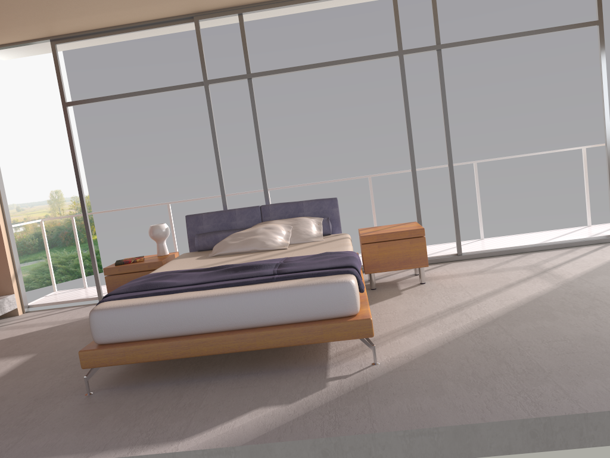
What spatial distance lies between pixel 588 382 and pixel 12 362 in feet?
14.4

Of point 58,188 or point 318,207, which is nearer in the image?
point 318,207

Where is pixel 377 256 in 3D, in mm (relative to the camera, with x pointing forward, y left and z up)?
(5206, -713, -273)

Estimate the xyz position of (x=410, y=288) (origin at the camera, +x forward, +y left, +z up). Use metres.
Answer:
(5.17, -1.03, -0.58)

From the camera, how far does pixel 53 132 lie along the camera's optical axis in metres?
23.1

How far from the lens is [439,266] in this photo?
234 inches

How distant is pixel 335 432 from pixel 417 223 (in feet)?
10.6

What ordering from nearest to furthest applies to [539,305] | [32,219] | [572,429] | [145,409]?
[572,429], [145,409], [539,305], [32,219]

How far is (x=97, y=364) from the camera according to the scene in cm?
352

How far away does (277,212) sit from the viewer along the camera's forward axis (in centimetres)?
570

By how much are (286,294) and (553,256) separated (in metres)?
3.60

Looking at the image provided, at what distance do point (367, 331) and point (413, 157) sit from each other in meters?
3.08

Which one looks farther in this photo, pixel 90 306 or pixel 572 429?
pixel 90 306

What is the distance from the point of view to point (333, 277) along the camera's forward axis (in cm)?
353

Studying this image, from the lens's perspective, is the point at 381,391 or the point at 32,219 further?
the point at 32,219

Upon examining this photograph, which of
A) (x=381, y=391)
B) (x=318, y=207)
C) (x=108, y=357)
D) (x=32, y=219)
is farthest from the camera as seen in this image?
(x=32, y=219)

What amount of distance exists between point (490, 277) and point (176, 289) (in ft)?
10.1

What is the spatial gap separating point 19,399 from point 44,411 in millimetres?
411

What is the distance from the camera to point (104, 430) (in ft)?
9.83

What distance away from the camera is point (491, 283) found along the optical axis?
16.2 feet

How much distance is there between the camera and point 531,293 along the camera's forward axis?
4457 mm

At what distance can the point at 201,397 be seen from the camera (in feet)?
10.7

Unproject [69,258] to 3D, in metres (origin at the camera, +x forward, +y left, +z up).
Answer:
(23.54, 10.50, -1.31)
